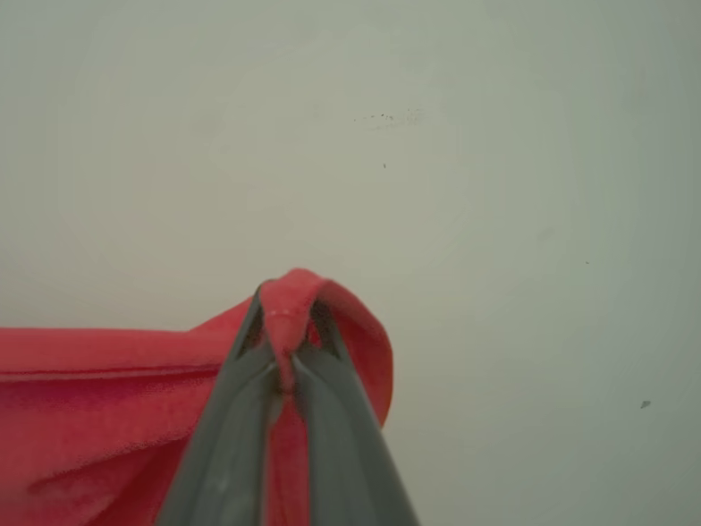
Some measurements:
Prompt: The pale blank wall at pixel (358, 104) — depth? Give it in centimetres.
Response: 37.3 cm.

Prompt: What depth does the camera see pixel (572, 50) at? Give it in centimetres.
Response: 36.7 cm.

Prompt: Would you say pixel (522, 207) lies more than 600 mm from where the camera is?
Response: No.

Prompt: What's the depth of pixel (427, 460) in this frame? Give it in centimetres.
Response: 36.3 cm.

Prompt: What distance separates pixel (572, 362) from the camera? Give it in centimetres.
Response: 40.1 cm.

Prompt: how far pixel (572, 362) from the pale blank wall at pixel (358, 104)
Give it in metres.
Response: 0.286 m.

